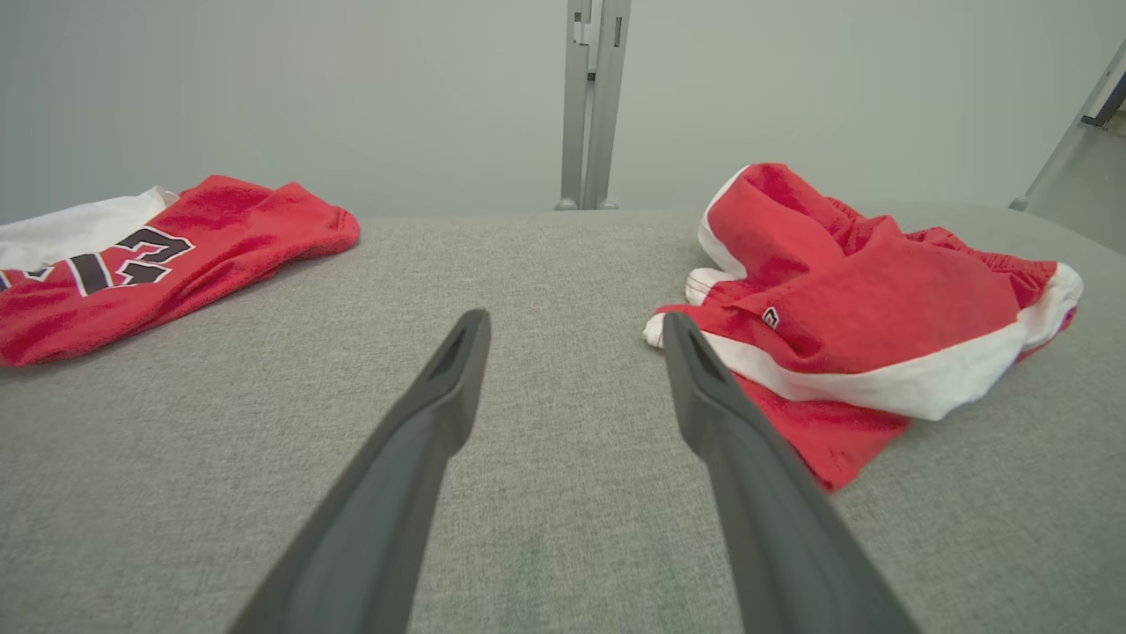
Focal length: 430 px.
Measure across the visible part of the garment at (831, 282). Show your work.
True size: about 16.8 cm
Edge pixels: (719, 191), (974, 399)
Size in the image = sqrt((974 - 719)^2 + (399 - 191)^2) = 329 px
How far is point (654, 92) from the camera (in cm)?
61.7
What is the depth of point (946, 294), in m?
0.19
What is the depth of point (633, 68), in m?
0.59
